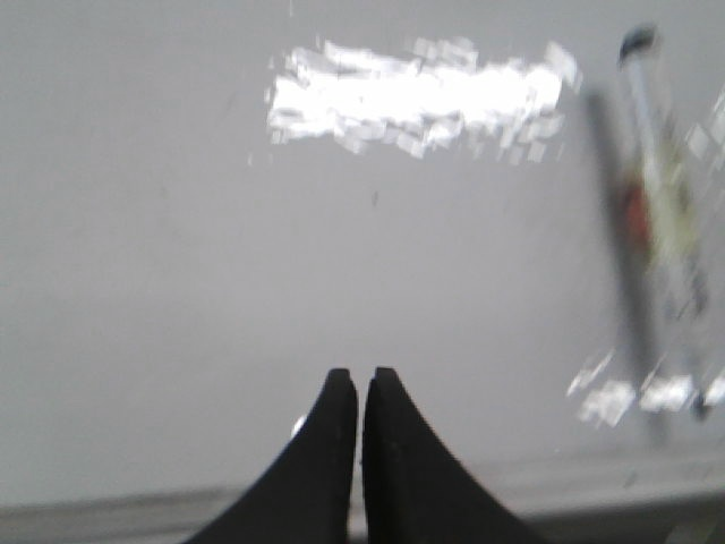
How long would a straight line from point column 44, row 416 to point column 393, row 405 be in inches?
5.3 inches
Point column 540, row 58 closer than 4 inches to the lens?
No
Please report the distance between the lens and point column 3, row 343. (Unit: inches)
7.0 inches
